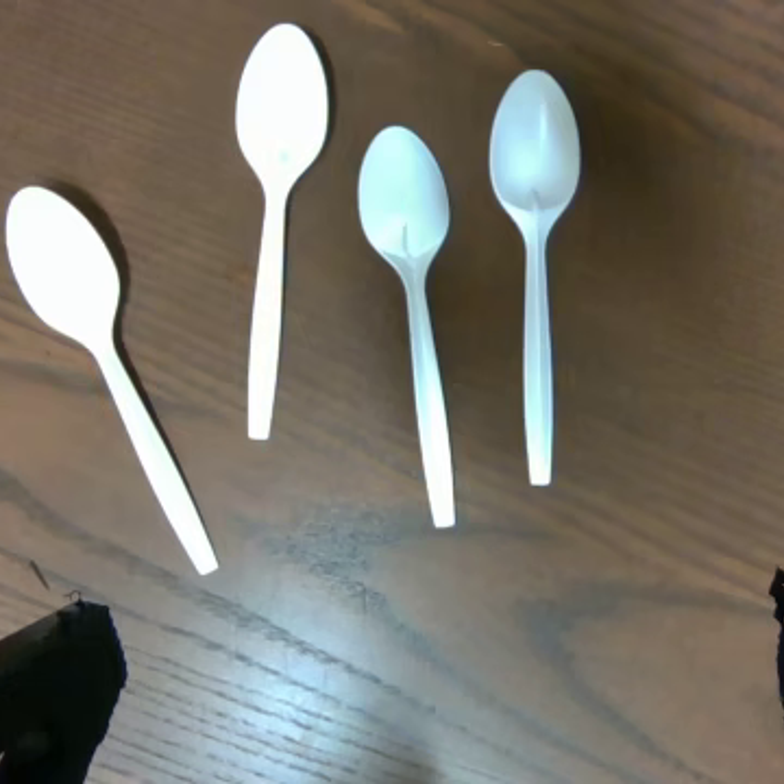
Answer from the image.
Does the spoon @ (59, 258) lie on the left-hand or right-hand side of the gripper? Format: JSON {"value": "left"}
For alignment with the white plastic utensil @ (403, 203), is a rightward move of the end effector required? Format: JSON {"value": false}
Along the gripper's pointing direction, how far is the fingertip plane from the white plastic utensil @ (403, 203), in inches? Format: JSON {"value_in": 8.9}
